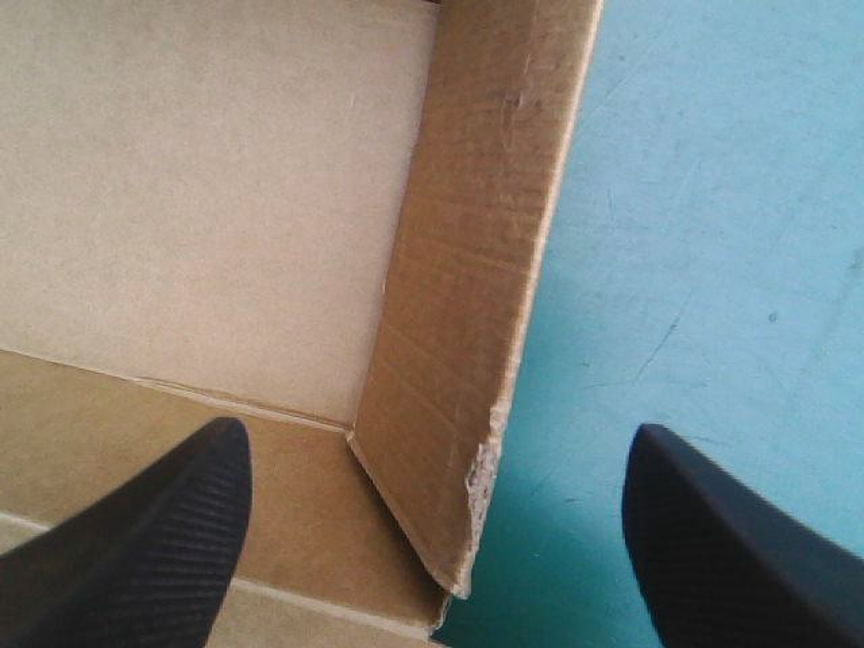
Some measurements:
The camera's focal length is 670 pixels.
wrist-cam end effector alignment to the box at pixel (277, 208) ... 6.4 cm left, 0.9 cm up
the box at pixel (277, 208) depth value ... 27.1 cm
